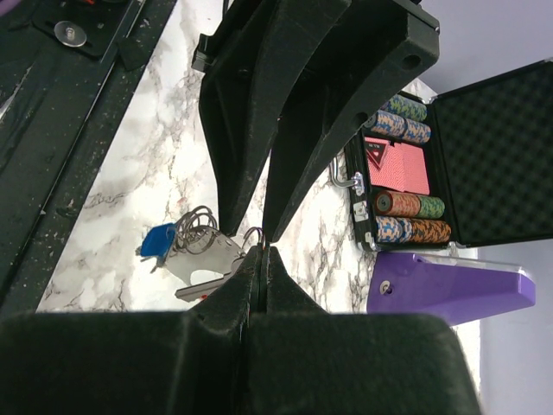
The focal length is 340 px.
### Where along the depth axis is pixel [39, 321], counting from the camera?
3.4 centimeters.

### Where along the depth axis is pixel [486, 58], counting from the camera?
70.5 centimeters.

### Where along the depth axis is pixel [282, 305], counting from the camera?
8.4 centimeters.

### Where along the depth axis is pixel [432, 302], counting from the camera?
43.4 centimeters.

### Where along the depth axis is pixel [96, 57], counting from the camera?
37.6 centimeters.

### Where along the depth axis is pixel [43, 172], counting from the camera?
32.8 centimeters.

